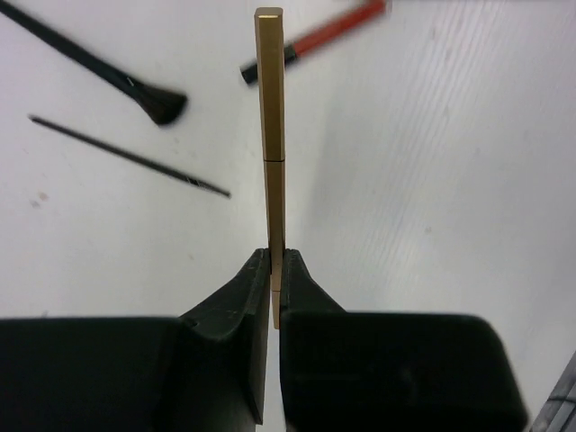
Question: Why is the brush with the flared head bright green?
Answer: It isn't green; it's black.

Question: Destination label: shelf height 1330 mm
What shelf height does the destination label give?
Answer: 1330 mm

Question: depth from camera for the thin black stick seen at (126, 156)
Answer: Close to 280 millimeters.

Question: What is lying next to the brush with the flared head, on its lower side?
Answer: A thin dark stick.

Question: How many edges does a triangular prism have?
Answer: A triangular prism has nine edges.

Question: Tell me the distance between the camera and the red-black pencil seen at (314, 40).
Answer: It's roughly 246 millimeters from the lens.

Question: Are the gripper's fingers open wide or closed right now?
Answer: Closed, around a gold stick.

